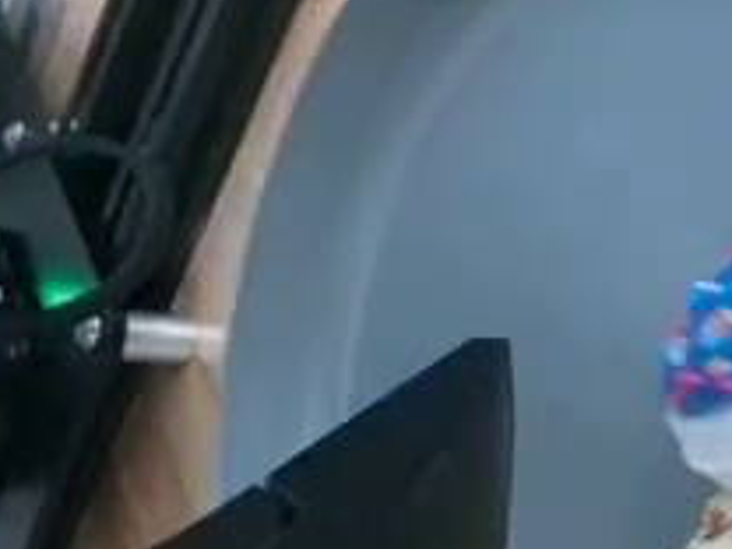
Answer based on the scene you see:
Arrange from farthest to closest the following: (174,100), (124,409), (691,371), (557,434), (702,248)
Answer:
(124,409) → (174,100) → (557,434) → (702,248) → (691,371)

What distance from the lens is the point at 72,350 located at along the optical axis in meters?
0.32

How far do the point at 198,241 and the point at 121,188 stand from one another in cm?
2.5

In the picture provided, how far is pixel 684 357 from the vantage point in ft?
0.41

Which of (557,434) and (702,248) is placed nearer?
(702,248)

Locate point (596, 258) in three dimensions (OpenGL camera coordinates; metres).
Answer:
(0.038, 0.002, -0.186)

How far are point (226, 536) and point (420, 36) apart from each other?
0.540 ft

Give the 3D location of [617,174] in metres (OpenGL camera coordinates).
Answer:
(0.041, 0.016, -0.184)

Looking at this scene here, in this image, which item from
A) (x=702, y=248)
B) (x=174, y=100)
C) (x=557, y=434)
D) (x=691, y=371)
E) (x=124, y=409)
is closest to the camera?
(x=691, y=371)

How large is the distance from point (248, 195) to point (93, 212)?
0.06 m

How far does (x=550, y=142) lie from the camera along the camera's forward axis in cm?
19.9

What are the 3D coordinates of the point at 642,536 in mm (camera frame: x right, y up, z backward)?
(41, -39, -171)

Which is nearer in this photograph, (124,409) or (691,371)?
(691,371)

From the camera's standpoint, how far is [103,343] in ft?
1.02

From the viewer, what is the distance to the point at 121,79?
347 mm

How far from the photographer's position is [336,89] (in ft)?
0.76

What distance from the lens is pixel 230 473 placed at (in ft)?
0.79

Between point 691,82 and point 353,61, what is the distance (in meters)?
0.08

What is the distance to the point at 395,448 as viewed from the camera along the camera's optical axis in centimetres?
8.2

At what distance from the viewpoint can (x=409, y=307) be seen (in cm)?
22.8

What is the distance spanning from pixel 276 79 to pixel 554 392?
0.458 feet

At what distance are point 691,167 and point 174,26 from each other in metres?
0.20

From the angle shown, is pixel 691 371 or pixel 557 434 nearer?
pixel 691 371
